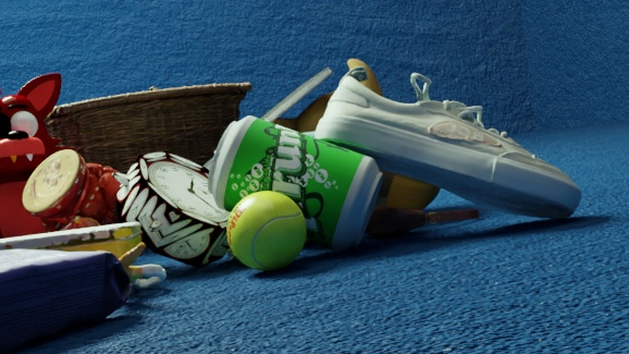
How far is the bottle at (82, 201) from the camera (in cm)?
94.5
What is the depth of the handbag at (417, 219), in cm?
96.8
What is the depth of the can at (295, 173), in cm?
88.0
